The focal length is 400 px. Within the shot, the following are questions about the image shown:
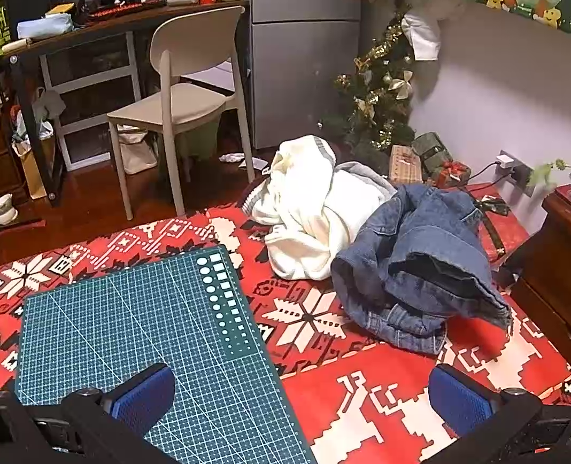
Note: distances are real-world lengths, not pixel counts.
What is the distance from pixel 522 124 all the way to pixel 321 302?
1019 mm

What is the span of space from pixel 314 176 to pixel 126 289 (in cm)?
27.5

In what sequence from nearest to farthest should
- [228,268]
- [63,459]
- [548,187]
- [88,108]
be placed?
1. [63,459]
2. [228,268]
3. [548,187]
4. [88,108]

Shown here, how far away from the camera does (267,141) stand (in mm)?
1811

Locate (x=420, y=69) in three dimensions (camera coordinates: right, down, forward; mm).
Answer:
(525, -662, 1437)

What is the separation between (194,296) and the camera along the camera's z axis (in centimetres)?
46.8

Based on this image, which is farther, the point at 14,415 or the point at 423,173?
the point at 423,173

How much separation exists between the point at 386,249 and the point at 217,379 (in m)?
0.23

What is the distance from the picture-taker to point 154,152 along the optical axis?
174.2 centimetres

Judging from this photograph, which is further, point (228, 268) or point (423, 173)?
point (423, 173)

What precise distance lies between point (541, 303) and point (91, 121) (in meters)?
1.94

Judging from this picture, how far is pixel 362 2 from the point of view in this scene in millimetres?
1531

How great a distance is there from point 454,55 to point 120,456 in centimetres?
150.5

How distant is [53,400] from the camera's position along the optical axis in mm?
347

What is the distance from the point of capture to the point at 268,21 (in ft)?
4.82

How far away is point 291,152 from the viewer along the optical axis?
51.4cm

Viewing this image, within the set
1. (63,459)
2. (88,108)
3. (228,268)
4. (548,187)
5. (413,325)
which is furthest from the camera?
(88,108)

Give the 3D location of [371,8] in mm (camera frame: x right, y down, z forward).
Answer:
(351, -965, 1488)

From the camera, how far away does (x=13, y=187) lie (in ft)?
5.01

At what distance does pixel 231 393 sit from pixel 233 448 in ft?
0.20

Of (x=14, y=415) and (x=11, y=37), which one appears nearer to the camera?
(x=14, y=415)

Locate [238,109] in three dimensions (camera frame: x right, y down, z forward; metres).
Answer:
(-0.160, -0.413, 1.293)

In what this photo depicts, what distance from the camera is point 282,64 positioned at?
1608 mm
